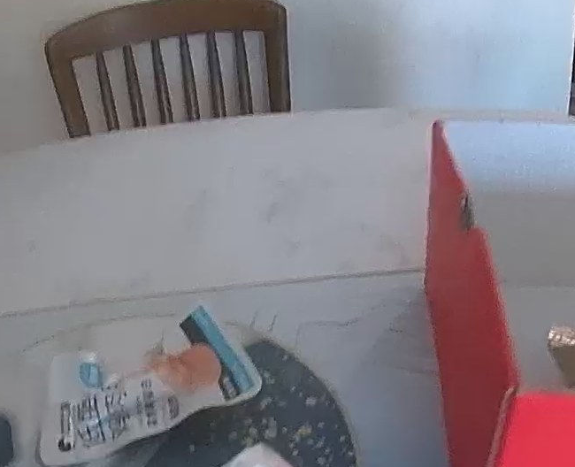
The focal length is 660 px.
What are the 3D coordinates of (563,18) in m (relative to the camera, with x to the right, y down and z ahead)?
(0.570, -0.481, 1.259)

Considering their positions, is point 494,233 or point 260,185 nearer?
point 494,233

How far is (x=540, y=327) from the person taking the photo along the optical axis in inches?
14.24

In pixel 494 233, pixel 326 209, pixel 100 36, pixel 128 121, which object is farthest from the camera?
pixel 128 121

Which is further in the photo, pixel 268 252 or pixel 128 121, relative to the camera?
pixel 128 121

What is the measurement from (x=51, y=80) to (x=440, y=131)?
44.64 inches

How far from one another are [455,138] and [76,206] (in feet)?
1.09

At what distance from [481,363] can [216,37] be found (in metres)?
1.13

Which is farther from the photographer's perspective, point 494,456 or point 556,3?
point 556,3

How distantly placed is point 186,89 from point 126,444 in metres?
1.08

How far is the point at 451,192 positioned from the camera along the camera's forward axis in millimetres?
304

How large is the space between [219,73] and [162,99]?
0.13 metres

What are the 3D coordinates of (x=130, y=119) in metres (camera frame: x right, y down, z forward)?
(-0.317, -0.243, 1.323)

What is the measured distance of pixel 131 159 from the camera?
61.7 centimetres

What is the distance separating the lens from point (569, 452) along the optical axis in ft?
0.60

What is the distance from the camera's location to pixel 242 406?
1.085 ft

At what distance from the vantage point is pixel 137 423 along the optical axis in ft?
1.03

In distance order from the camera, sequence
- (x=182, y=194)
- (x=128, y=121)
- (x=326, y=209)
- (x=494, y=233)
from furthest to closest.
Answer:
1. (x=128, y=121)
2. (x=182, y=194)
3. (x=326, y=209)
4. (x=494, y=233)

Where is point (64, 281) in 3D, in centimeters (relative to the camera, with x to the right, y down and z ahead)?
(-15.8, 3.0, 44.9)

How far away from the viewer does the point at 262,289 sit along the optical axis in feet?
1.38

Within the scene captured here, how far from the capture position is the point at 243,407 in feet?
1.08

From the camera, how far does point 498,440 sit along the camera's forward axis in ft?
0.61

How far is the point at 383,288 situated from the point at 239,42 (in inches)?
37.11
